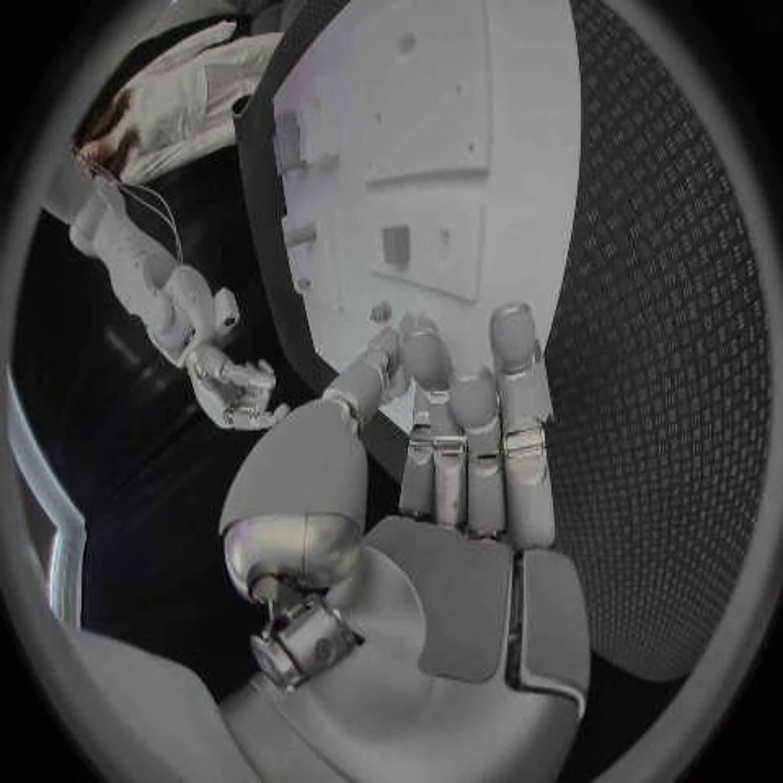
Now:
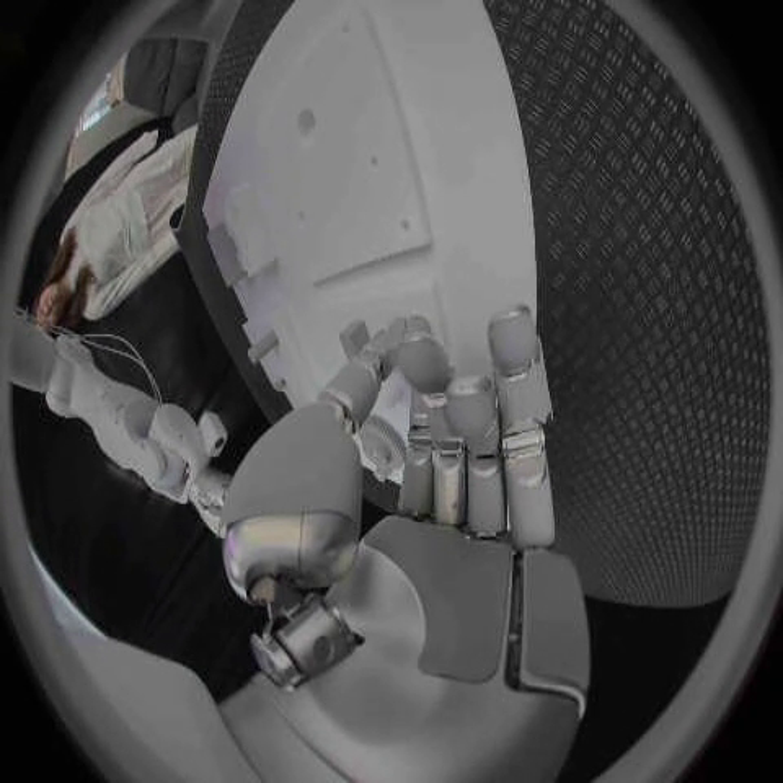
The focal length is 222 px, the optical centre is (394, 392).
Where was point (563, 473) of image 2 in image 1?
[556, 452]
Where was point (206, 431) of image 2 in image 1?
[219, 304]
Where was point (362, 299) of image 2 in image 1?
[413, 204]
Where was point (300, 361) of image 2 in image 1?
[331, 261]
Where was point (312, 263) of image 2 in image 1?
[374, 163]
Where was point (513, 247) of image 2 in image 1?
[558, 199]
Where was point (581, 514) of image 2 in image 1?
[561, 510]
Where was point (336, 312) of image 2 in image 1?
[384, 213]
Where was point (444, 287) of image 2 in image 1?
[490, 216]
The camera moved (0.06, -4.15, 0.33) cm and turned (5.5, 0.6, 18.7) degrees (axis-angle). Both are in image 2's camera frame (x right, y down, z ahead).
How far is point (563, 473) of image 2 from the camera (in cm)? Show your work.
In image 1: (556, 452)
Lens distortion: too large to triangulate
Depth by eye ≈ 13.8 cm
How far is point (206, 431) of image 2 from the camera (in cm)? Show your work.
In image 1: (219, 304)
Lens distortion: too large to triangulate
Depth by eye ≈ 27.7 cm
